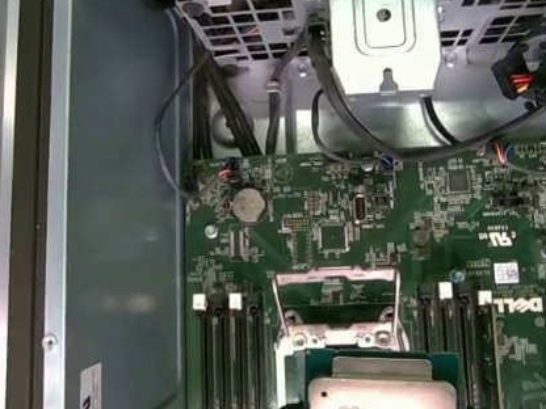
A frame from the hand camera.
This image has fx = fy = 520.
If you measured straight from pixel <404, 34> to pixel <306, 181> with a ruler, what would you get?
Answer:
11.0 centimeters.
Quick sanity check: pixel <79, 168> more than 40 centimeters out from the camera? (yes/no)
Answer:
No.
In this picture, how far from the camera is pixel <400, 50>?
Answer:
22.6 centimeters.
